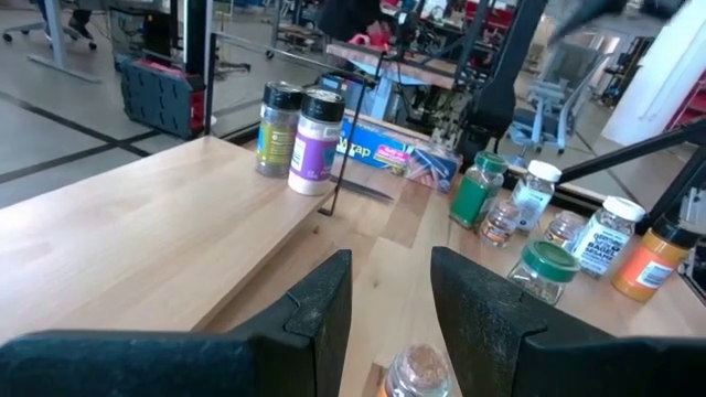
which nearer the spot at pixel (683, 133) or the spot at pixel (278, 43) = spot at pixel (683, 133)
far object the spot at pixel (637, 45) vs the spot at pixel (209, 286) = spot at pixel (637, 45)
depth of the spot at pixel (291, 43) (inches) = 178.4
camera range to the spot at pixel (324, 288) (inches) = 3.0
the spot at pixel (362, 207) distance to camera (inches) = 19.8
